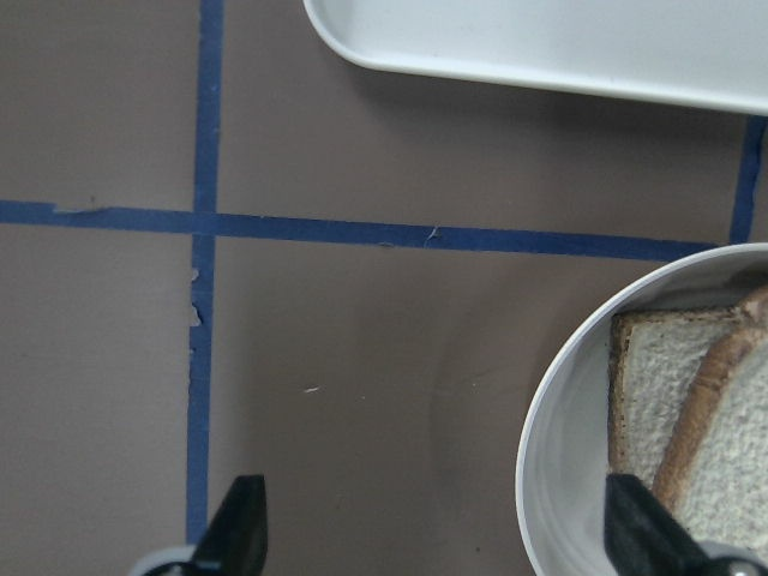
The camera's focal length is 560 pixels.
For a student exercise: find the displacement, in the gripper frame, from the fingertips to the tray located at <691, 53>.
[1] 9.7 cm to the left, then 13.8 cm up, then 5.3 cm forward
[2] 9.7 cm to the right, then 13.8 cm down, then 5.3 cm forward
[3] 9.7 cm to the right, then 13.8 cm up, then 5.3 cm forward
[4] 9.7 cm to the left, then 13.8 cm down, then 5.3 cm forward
3
